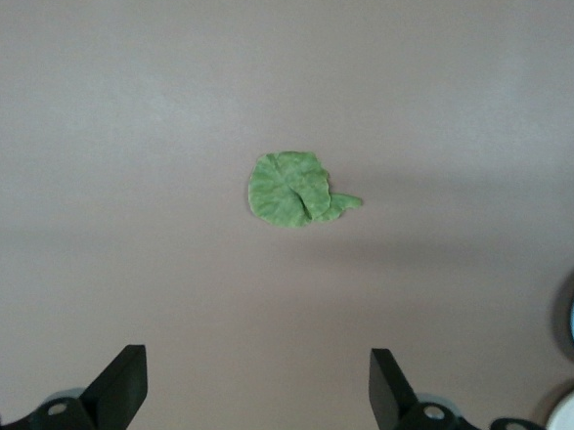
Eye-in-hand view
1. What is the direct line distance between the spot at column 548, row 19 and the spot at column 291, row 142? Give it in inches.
14.0 in
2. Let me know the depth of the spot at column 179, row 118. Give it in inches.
19.8 in
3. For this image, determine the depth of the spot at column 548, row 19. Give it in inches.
19.1 in
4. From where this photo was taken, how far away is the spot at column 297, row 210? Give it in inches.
20.6 in
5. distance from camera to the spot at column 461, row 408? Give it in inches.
22.8 in
